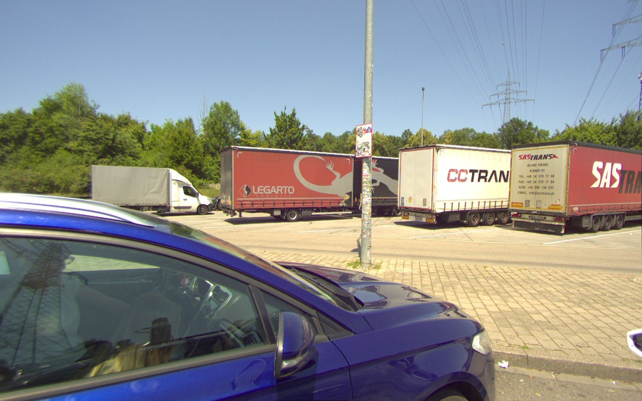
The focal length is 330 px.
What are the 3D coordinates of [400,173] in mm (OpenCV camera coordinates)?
(4140, -1523, 17620)

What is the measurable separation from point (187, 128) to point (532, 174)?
115 feet

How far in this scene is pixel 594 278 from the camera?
5.86 metres

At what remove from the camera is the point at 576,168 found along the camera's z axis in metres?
14.7

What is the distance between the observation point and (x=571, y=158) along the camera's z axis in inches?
567

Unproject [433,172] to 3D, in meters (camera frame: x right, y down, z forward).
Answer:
(5.31, -1.42, 15.85)

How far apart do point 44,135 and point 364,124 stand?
4896 centimetres

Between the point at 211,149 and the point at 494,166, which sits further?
the point at 211,149

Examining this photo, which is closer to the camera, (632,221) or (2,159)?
(632,221)

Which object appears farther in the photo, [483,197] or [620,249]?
[483,197]

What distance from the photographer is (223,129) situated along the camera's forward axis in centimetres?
4093

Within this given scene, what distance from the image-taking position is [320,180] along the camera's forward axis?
19.9 meters

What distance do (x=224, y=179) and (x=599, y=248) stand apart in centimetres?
1643

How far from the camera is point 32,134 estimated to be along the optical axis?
37992 millimetres

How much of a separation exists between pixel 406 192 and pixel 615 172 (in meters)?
10.5

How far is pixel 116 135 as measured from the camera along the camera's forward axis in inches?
1564

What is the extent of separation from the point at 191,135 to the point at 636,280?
41.5 m

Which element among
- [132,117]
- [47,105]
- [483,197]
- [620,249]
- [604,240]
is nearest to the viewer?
[620,249]

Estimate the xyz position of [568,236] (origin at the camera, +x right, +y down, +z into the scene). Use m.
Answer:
(10.11, 1.32, 13.56)

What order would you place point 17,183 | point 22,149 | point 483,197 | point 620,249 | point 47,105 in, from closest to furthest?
1. point 620,249
2. point 483,197
3. point 17,183
4. point 22,149
5. point 47,105

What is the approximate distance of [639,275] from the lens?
234 inches

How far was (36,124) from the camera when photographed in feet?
126

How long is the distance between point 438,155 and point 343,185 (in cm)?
664
